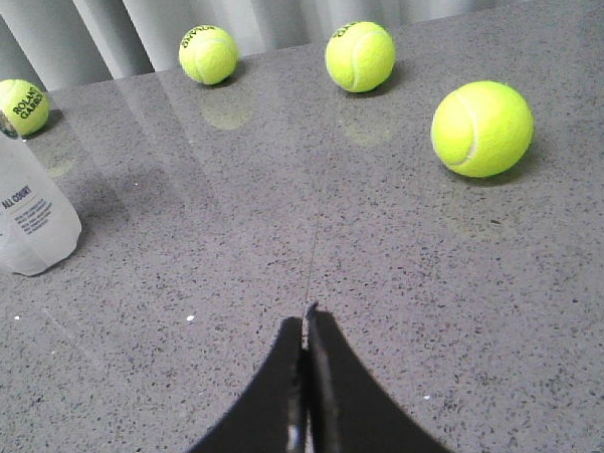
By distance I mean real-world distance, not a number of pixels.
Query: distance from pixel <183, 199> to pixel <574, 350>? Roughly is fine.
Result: 31 cm
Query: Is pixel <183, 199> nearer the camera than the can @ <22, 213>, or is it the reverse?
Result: the can @ <22, 213>
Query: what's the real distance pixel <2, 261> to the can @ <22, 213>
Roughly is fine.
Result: 5 cm
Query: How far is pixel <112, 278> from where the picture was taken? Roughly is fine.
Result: 38 cm
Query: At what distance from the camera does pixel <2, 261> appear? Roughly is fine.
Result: 39 cm
